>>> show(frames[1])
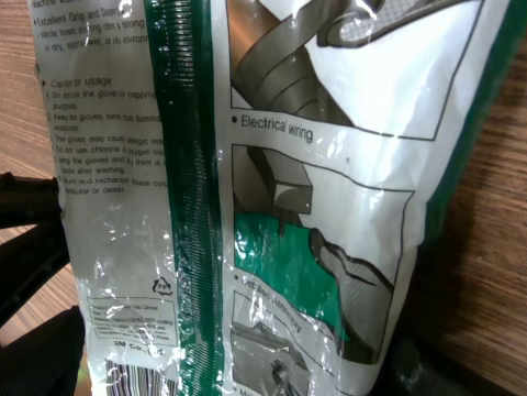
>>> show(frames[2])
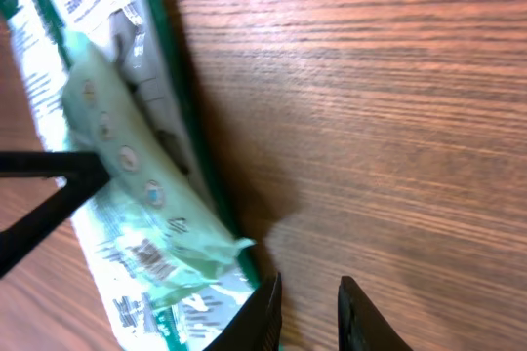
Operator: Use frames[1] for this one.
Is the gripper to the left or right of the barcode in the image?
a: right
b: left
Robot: a
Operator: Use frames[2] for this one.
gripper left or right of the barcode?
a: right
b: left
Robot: a
